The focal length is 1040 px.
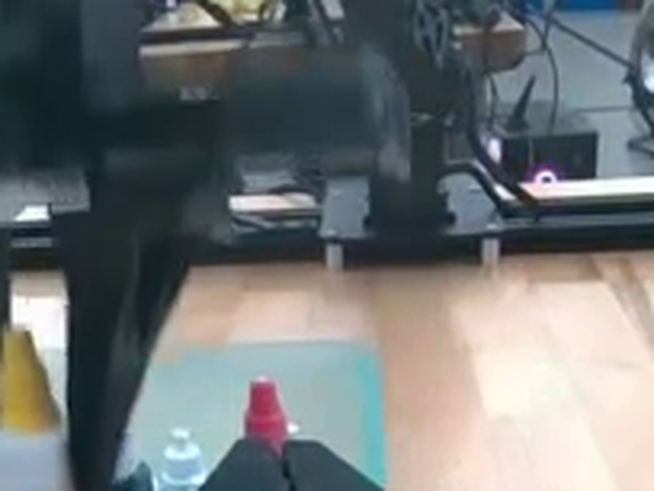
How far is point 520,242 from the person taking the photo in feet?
2.512

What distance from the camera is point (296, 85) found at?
0.705ft

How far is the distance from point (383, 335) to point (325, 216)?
0.543 ft

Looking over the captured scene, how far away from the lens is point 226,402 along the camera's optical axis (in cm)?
45.4

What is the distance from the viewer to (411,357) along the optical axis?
599 mm

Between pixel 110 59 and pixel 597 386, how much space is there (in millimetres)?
390

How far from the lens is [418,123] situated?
72.7 centimetres

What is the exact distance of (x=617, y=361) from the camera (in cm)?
58.5

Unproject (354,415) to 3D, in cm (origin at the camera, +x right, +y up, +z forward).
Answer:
(1.0, -7.1, 43.9)

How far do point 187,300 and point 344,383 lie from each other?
0.288 metres

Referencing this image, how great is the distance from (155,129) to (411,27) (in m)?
0.455

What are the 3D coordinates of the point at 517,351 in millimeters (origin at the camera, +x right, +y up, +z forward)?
(105, -60, 604)

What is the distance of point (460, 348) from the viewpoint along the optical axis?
61.2 centimetres

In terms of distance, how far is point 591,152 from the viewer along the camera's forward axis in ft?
9.767

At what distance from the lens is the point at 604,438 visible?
0.504 m

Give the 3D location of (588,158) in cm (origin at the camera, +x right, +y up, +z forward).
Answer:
(69.1, 22.6, 297.8)

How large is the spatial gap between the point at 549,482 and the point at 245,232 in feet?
1.198

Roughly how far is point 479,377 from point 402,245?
0.199 metres
